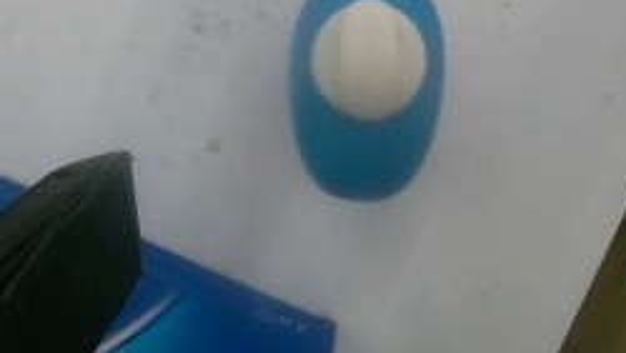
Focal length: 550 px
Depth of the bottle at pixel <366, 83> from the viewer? Somewhere near 5.9 in.
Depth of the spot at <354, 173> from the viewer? Somewhere near 7.3 in.
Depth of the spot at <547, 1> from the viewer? Somewhere near 12.6 in.
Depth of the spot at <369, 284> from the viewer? Somewhere near 14.0 in.
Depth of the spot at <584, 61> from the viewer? Somewhere near 12.8 in.
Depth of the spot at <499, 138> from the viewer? Somewhere near 13.2 in.
